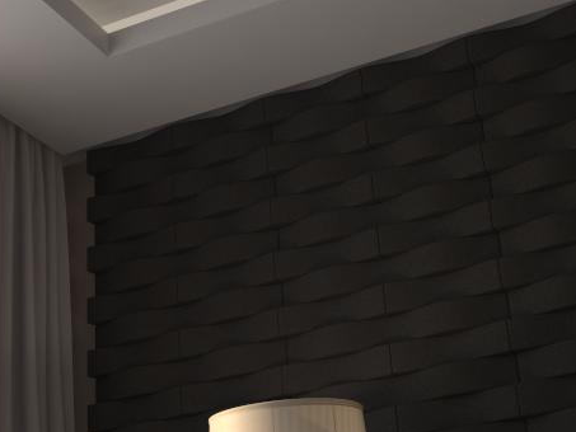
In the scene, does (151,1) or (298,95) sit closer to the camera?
(151,1)

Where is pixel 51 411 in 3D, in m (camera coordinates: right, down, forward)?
(-0.83, 0.69, 4.07)

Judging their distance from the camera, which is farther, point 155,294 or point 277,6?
point 155,294

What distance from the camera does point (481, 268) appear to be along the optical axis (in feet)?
11.6

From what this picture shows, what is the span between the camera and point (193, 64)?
152 inches

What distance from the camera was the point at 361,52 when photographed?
152 inches

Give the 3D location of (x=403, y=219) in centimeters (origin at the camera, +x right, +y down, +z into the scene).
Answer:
(39, 1, 372)

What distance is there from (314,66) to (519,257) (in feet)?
3.35

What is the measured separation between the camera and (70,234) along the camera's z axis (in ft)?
14.8

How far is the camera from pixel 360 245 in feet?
12.3

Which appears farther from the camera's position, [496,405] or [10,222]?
[10,222]

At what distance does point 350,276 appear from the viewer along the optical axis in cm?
375

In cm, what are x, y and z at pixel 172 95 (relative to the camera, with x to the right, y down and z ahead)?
(-41, -44, 408)

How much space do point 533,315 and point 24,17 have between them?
5.95 ft

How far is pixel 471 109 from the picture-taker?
368cm

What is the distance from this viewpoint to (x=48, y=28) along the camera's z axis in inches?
141

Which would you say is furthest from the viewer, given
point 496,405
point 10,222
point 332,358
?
point 10,222

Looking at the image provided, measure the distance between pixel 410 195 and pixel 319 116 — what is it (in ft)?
1.57

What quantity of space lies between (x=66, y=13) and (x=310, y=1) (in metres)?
0.76

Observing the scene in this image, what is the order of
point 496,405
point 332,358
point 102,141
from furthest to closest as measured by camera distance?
1. point 102,141
2. point 332,358
3. point 496,405

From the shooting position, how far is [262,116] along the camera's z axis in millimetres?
4096

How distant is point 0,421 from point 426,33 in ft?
6.26

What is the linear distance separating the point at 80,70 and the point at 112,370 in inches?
43.0
